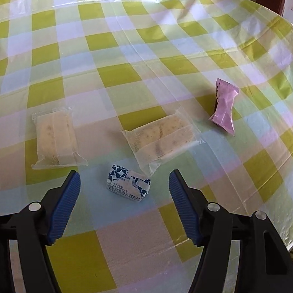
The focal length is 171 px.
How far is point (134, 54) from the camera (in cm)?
28.6
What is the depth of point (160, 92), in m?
0.226
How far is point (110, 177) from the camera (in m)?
0.137
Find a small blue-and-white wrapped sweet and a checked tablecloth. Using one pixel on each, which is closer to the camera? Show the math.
Small blue-and-white wrapped sweet: at (128, 186), depth ~ 13.4 cm
Checked tablecloth: at (152, 30), depth ~ 32.9 cm
Comparison: 13.4 < 32.9
Closer to the camera: small blue-and-white wrapped sweet
